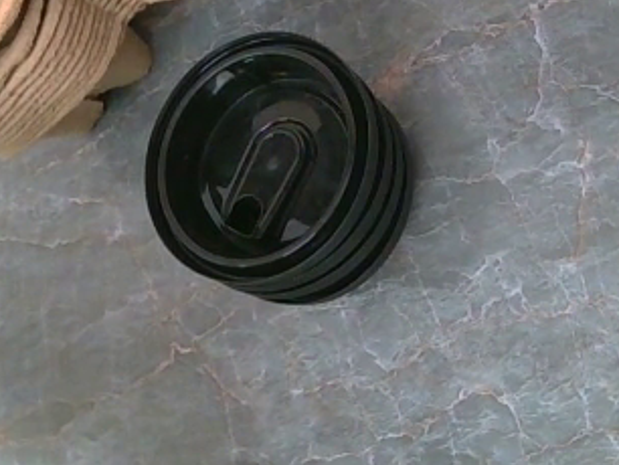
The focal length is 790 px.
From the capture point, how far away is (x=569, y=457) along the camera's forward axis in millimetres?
263

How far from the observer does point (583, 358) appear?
0.264 m

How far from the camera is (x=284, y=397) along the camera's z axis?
0.325 metres

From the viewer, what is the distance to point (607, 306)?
26.1 cm

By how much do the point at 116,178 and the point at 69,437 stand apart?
124 mm

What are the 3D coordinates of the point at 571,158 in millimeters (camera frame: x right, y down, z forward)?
(92, -26, 272)

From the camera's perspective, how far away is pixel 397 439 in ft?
0.974

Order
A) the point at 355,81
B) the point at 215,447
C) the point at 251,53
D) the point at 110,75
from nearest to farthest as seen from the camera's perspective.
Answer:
the point at 355,81, the point at 251,53, the point at 215,447, the point at 110,75

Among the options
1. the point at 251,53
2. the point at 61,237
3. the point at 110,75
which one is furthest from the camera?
the point at 61,237

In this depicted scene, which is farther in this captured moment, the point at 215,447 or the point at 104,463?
the point at 104,463

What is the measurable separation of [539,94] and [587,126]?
0.022 meters

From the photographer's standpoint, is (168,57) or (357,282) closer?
(357,282)

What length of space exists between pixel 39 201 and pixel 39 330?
2.64 inches

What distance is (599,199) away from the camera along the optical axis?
0.871 feet

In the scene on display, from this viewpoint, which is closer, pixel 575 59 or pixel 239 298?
pixel 575 59

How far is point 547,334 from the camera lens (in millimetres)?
271

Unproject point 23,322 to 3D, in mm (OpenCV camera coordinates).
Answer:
(-146, 45, 416)

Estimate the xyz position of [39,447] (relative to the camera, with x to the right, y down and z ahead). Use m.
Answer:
(-0.130, 0.103, 0.398)

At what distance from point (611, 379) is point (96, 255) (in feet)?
0.807

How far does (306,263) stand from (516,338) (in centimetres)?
8.0

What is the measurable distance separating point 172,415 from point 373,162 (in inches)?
6.33

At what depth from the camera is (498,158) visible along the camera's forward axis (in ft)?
0.940

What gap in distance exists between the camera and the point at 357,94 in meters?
0.259
